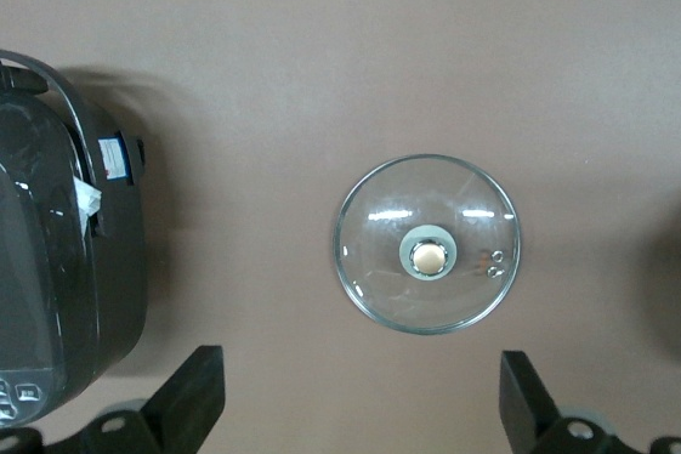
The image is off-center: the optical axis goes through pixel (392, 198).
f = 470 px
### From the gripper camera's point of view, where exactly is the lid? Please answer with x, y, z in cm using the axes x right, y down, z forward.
(4.3, 5.5, 55.5)

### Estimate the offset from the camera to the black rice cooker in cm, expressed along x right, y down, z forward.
(-33.2, 8.0, 45.7)

